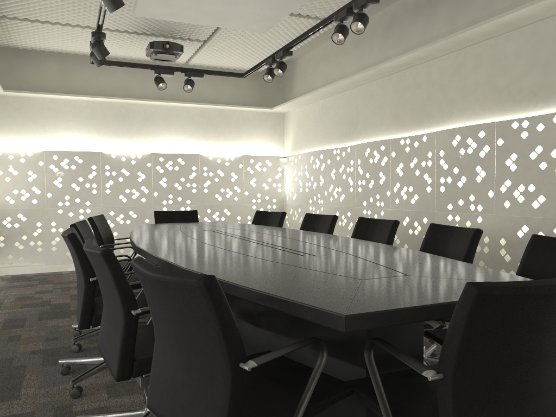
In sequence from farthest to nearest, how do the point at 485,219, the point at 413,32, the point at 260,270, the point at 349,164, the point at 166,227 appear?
the point at 349,164 > the point at 413,32 > the point at 166,227 > the point at 485,219 > the point at 260,270

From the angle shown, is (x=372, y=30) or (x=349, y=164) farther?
(x=349, y=164)

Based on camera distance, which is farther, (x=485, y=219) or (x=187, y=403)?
(x=485, y=219)

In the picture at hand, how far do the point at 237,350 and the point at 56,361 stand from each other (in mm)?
2002

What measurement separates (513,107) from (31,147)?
4959mm

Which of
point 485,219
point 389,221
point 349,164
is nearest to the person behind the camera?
point 389,221

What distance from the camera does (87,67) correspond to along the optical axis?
5728mm

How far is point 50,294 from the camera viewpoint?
441 centimetres

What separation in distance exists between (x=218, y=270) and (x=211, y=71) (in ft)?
10.9

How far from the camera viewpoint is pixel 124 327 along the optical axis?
1.60 meters

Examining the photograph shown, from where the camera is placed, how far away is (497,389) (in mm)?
1035

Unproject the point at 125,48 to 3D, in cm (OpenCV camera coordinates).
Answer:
(-165, -173, 522)

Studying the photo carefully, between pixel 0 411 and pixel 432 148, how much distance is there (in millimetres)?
3385

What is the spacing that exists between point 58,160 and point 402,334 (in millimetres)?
5003

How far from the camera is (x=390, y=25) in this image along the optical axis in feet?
14.9

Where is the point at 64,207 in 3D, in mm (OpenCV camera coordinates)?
(-2468, -16, 5563)

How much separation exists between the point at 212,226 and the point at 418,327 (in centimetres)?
248

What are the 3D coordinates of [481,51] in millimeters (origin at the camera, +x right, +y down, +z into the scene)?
(1500, -1160, 3553)

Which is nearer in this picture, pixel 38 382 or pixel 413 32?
pixel 38 382

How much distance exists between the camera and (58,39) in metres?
4.91

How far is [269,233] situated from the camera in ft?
10.5

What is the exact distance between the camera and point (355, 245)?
8.05 ft

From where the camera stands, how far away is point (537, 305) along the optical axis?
3.26 ft
